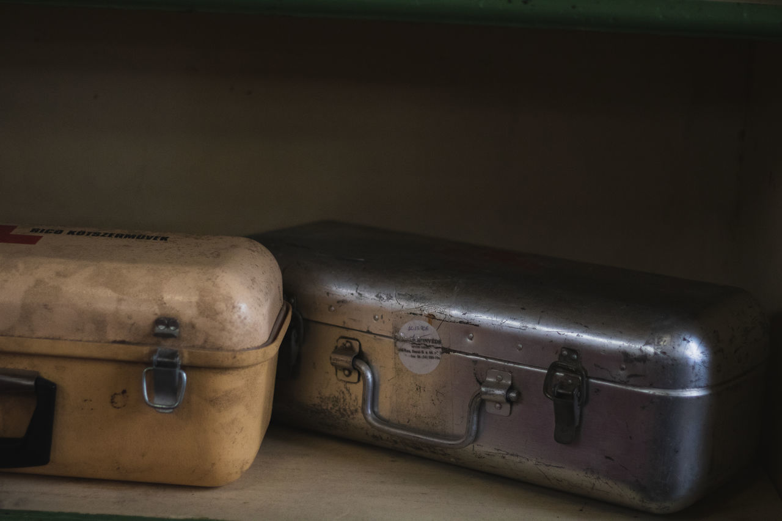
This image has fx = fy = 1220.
**How wide is the metal latch at (165, 371), so I know how far to open the claw?
1: 0.8 centimetres 2: 1.4 centimetres 3: 5.0 centimetres 4: 2.7 centimetres**
4

**What is the distance between the metal latch at (165, 371) and the aluminum metal case at (520, 364), measured point to point?
1: 24.6 centimetres 2: 53.3 centimetres**
1

**Give me the depth of the case handle at (377, 422).
1: 161.2 centimetres 2: 51.5 centimetres 3: 91.2 centimetres 4: 285.2 centimetres**
3

**Looking at the picture, what's the actual width of the silver latch at (566, 393)?**
2.9 centimetres

**length the case handle at (377, 422) please
1: 13.1 centimetres 2: 22.4 centimetres 3: 38.4 centimetres**
1

**What's the spatial distance between the silver latch at (566, 393) and the case handle at (377, 422)?
1: 28.2 centimetres 2: 15.5 centimetres 3: 8.6 centimetres**
2

**If I'm looking through this camera, how far away is the aluminum metal case at (520, 364)?
1: 85.9 centimetres 2: 165.6 centimetres**
1

